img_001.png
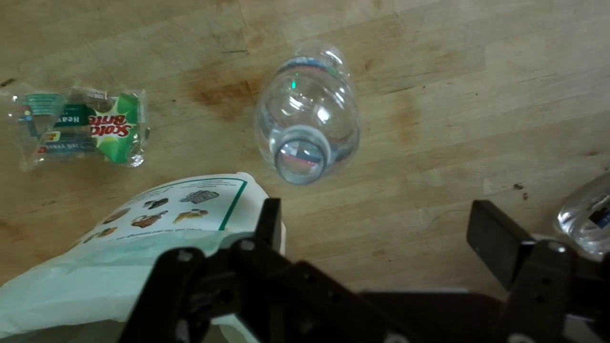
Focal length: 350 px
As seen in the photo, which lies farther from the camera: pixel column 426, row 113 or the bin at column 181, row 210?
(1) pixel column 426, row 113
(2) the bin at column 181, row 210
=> (1)
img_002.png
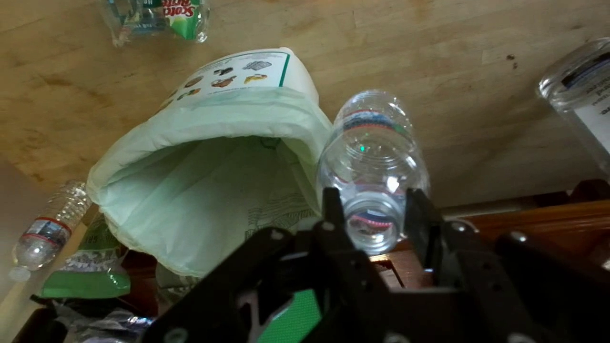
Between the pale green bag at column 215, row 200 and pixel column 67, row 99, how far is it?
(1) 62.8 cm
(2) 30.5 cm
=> (2)
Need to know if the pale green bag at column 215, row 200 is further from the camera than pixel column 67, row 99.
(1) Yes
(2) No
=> (2)
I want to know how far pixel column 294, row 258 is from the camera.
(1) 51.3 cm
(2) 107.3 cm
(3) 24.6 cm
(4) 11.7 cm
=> (4)
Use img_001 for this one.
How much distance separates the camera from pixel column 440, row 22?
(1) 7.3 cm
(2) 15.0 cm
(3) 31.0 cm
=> (3)
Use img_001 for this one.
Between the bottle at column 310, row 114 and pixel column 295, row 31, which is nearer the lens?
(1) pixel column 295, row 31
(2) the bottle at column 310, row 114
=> (2)
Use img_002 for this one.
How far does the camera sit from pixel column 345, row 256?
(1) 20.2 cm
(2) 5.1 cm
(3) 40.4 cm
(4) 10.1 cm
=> (4)
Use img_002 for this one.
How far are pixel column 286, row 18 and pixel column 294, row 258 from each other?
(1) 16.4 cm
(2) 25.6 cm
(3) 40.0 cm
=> (3)
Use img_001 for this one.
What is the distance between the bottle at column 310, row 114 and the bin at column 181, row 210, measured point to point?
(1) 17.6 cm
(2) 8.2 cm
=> (1)
